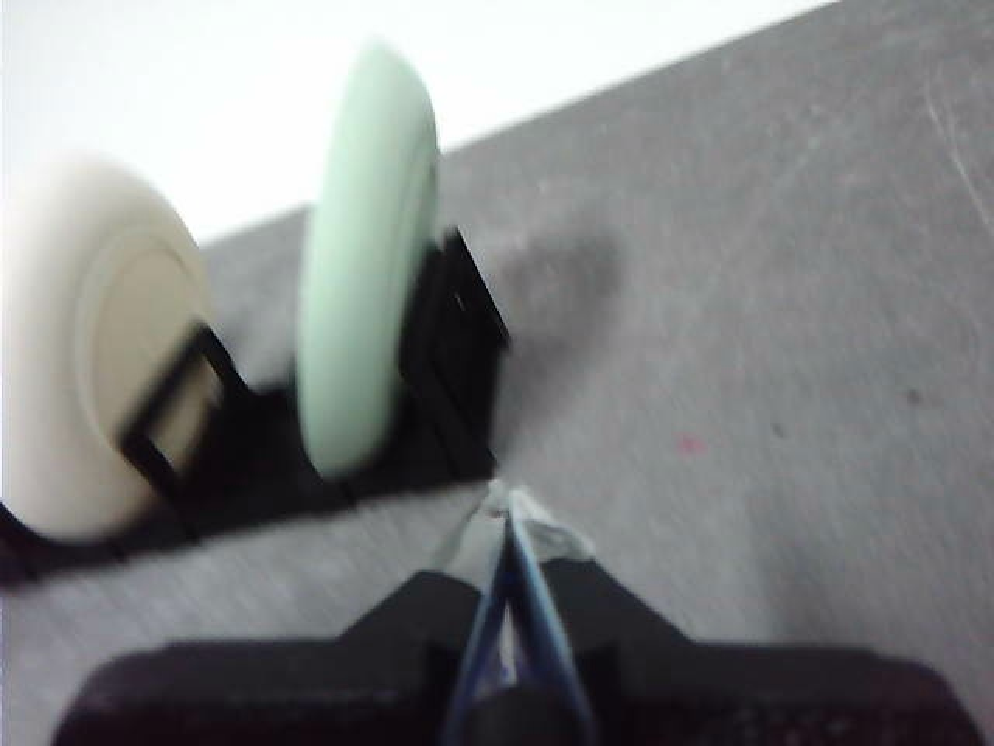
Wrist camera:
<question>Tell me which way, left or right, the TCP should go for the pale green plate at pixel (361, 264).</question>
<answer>Left.</answer>
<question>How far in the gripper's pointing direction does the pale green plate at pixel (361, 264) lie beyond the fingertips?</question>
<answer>Around 13.6 cm.</answer>
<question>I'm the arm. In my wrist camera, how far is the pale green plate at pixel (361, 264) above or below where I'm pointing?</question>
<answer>Up by 1.6 cm.</answer>
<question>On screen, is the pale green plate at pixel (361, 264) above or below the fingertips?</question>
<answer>Above.</answer>
